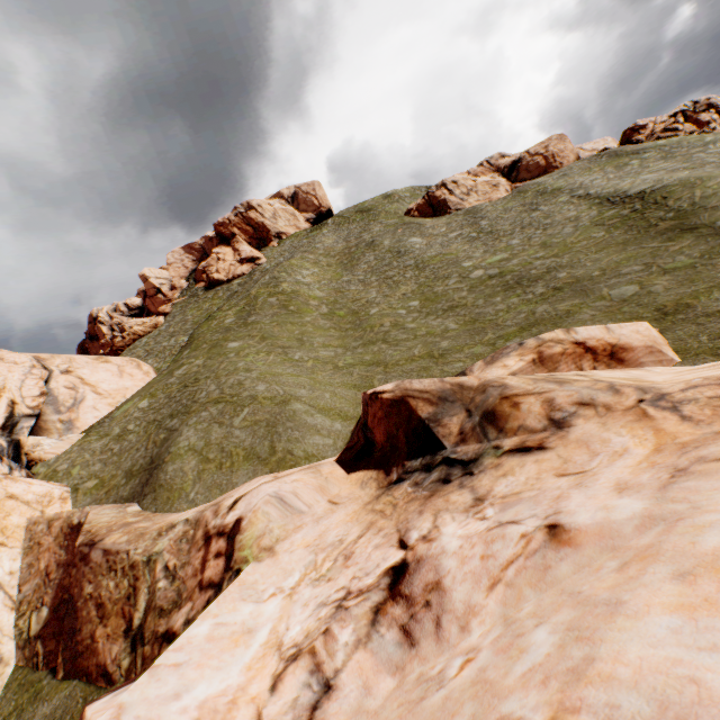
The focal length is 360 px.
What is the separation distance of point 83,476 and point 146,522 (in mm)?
8962

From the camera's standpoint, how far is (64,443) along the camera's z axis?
2117 cm

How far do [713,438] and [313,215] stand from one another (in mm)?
82928

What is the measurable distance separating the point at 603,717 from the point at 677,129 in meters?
57.7

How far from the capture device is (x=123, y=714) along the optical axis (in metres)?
4.63

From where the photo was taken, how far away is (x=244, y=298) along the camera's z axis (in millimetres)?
37438

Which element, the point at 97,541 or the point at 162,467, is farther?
the point at 162,467

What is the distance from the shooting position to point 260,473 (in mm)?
13703

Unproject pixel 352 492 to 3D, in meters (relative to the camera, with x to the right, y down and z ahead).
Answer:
(-0.22, 4.01, 10.92)

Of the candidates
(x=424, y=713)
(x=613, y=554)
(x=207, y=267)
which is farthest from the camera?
(x=207, y=267)

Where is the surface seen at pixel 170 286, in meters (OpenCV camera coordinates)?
(-39.06, -15.19, 74.19)

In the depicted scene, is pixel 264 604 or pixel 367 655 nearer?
pixel 367 655

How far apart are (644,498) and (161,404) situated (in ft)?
76.9

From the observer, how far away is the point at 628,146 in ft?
139

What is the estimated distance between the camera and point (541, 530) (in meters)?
4.89

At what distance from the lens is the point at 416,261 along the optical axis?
38188mm

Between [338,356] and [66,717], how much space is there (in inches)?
738

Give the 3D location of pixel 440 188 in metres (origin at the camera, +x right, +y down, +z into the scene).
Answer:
(13.08, -27.89, 58.53)

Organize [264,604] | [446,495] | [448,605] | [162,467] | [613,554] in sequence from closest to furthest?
[613,554] < [448,605] < [264,604] < [446,495] < [162,467]

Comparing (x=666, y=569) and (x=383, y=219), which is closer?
(x=666, y=569)

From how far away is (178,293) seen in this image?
233ft

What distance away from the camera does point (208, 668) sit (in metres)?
5.34

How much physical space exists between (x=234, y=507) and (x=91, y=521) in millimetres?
6519
